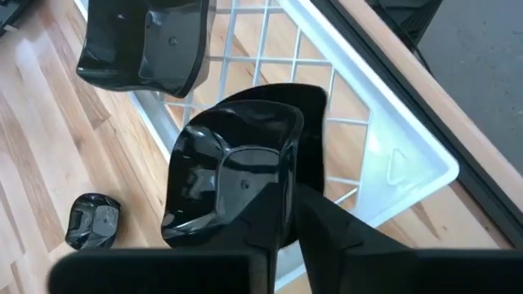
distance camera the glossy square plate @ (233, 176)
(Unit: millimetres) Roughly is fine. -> 119 mm.
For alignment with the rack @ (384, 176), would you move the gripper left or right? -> Right.
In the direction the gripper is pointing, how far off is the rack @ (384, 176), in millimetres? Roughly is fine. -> 40 mm.
